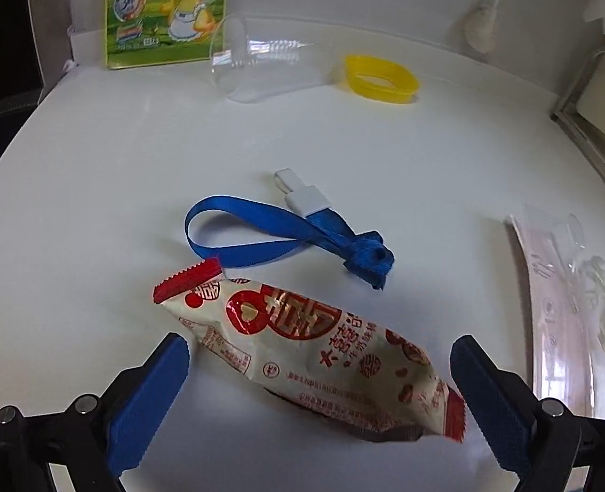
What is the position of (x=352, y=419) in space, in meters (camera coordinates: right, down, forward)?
(0.017, 0.062, 0.105)

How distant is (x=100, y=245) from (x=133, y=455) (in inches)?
4.60

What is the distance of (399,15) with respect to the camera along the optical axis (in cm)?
28.7

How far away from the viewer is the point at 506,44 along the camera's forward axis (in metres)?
0.30

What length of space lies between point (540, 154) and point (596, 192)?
9.8cm

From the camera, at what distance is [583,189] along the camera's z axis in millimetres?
267

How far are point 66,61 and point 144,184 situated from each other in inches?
9.85

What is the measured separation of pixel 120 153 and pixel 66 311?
112mm

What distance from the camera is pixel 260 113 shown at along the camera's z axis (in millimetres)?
232

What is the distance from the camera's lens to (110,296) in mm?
133

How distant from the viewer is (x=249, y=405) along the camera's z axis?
0.12m

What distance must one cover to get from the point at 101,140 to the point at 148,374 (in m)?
0.19

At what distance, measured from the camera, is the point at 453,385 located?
0.13 m

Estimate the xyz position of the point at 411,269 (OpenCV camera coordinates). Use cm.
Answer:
(5.8, 1.2, 16.7)

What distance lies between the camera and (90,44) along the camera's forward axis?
0.814 feet

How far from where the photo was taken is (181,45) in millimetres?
259

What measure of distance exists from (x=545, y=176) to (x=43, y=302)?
40.9 centimetres

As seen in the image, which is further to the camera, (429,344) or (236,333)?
(429,344)

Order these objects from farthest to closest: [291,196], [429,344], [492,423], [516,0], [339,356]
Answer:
1. [516,0]
2. [291,196]
3. [429,344]
4. [339,356]
5. [492,423]

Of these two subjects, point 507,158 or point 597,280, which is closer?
point 597,280

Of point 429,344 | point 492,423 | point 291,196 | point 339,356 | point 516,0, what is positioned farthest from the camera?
point 516,0

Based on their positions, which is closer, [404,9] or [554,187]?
[554,187]

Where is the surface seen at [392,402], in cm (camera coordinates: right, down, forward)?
(3.1, 5.5, 10.2)
